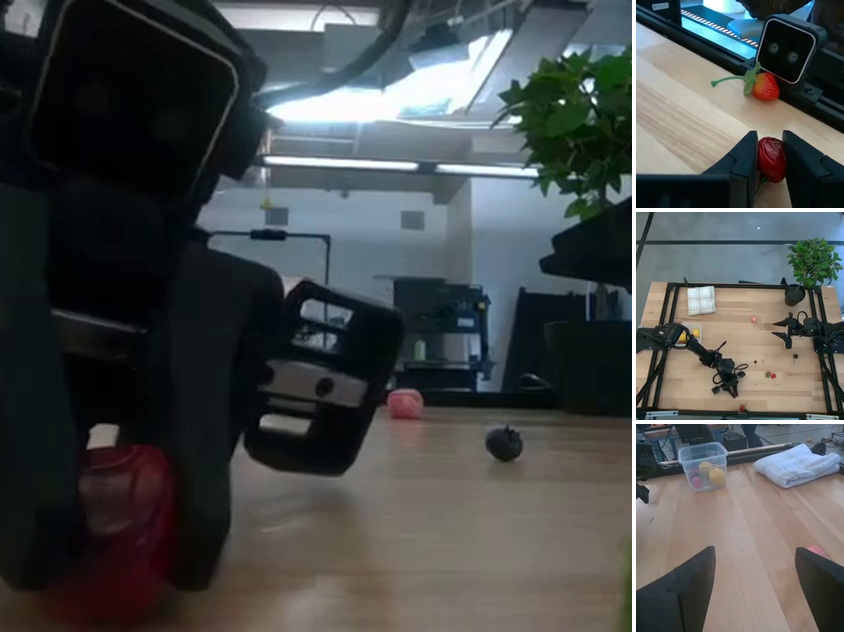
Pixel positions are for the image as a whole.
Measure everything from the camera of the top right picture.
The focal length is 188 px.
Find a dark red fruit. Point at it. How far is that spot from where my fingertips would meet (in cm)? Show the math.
Where the fingertips would meet: pixel (770, 138), depth ≈ 11.0 cm
Dark red fruit: pixel (772, 159), depth ≈ 8.9 cm
Ahead = object depth − fingertip depth = 8.9 − 11.0 = -2.1 cm
Right of the fingertips ≈ -0.1 cm
Down from the fingertips ≈ 0.6 cm
Distance = √(ahead² + right² + down²) = √((-2.1)² + (-0.1)² + 0.6²) = 2.2 cm
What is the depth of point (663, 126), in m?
0.12
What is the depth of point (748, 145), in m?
0.08
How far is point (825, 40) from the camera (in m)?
0.15
